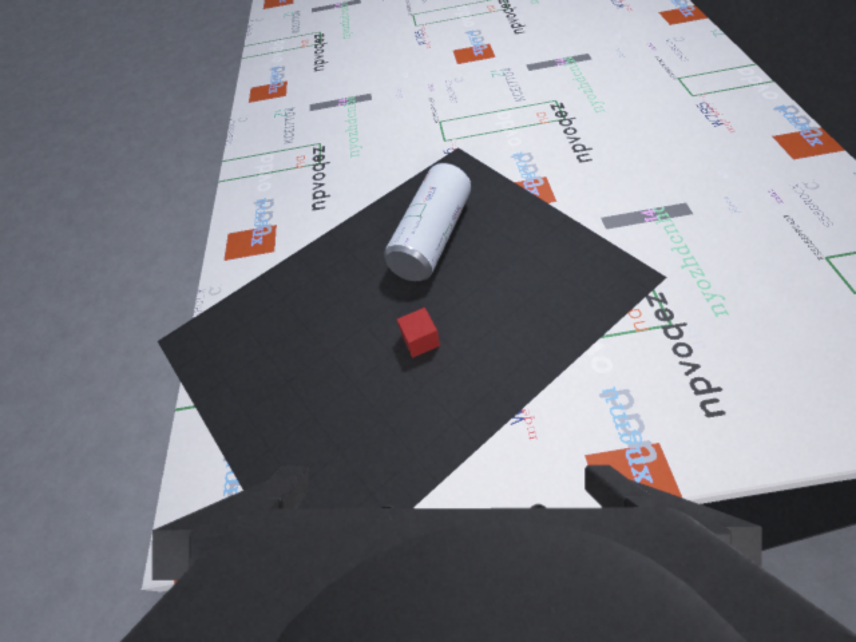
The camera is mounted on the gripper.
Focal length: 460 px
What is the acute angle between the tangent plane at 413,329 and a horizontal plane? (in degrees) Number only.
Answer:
0
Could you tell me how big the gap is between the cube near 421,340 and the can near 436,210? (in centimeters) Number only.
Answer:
4.5
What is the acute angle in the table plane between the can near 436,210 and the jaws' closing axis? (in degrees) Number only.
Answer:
68
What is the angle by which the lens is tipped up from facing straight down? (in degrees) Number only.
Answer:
34
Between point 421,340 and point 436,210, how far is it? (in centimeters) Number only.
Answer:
14.2
